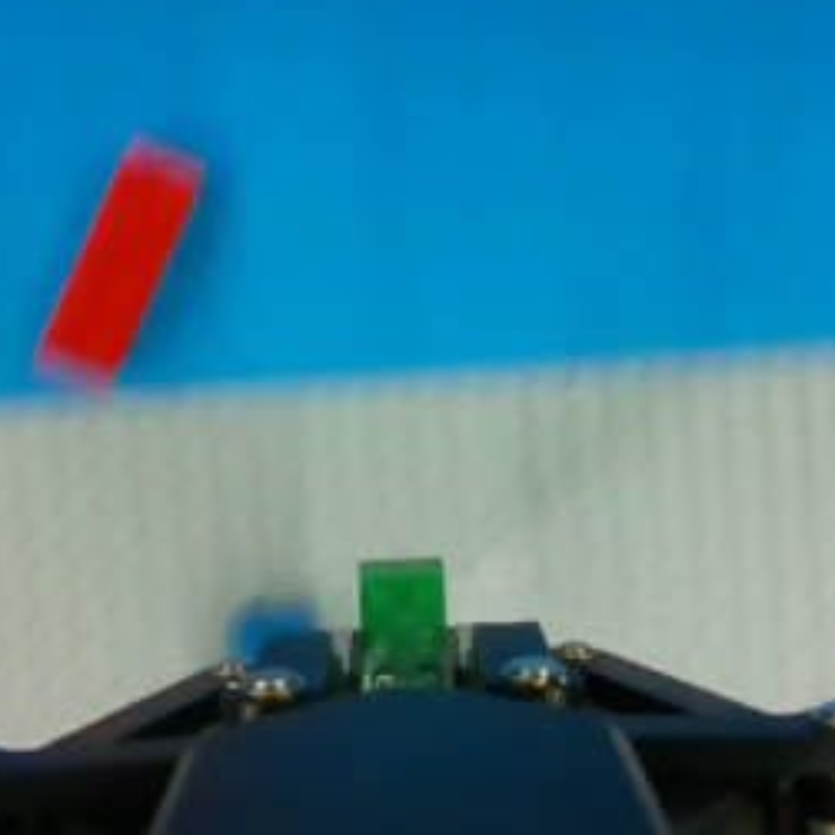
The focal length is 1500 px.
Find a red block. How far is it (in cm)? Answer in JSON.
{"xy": [144, 214], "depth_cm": 29.7}
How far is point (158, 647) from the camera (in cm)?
31.2
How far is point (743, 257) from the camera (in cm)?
30.9
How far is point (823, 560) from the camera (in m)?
0.31
